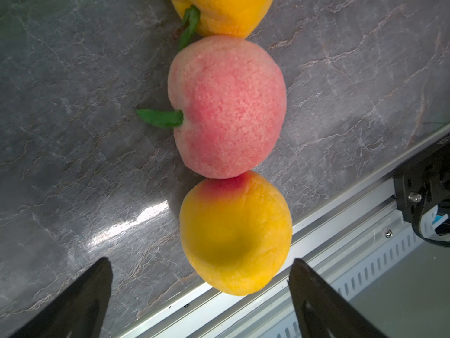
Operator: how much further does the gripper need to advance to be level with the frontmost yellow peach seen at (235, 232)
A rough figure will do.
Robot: Roughly 2 cm.
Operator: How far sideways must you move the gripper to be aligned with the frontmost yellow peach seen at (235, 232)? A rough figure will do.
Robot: Something like 2 cm right.
